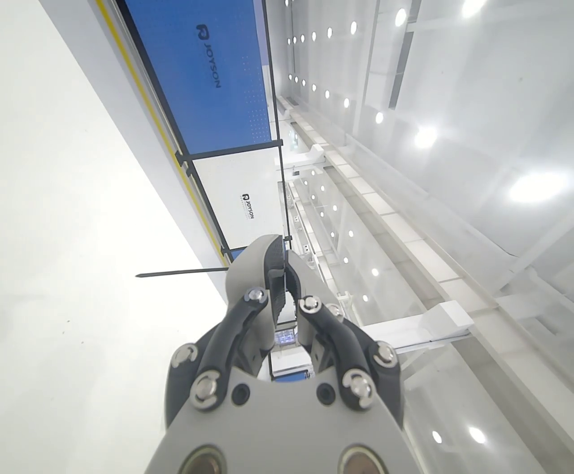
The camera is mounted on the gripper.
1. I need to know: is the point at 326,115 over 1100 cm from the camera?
No.
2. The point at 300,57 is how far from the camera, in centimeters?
747.0 cm from the camera.
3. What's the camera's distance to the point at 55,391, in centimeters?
Around 17.6 cm.
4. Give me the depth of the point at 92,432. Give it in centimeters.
Depth: 20.0 cm.
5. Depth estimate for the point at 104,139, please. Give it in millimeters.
Around 297 mm.
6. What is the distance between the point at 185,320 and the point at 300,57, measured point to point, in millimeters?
Close to 10189 mm.
